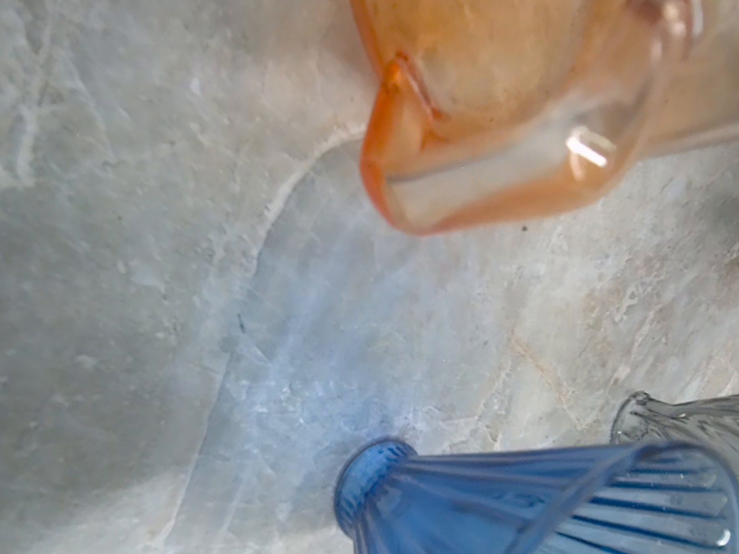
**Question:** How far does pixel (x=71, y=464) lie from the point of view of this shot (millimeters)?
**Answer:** Pixel (x=71, y=464) appears at a camera distance of 103 millimetres.

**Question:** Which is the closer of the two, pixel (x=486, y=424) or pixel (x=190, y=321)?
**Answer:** Of pixel (x=486, y=424) and pixel (x=190, y=321), the lower depth value goes to pixel (x=190, y=321).

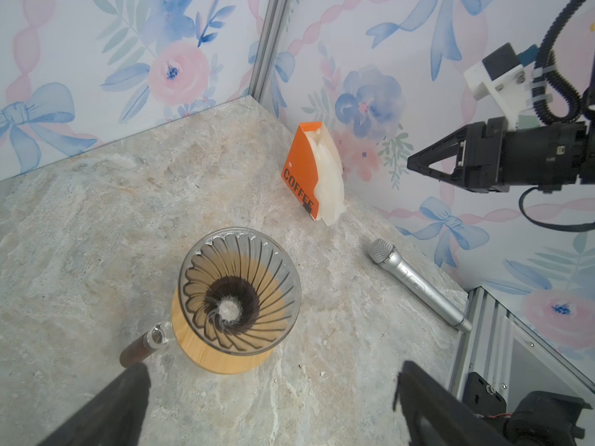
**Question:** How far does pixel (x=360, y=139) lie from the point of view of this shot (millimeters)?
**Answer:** Pixel (x=360, y=139) appears at a camera distance of 636 millimetres.

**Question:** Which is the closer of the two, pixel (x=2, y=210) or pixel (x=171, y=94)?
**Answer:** Of pixel (x=2, y=210) and pixel (x=171, y=94), the lower depth value goes to pixel (x=2, y=210).

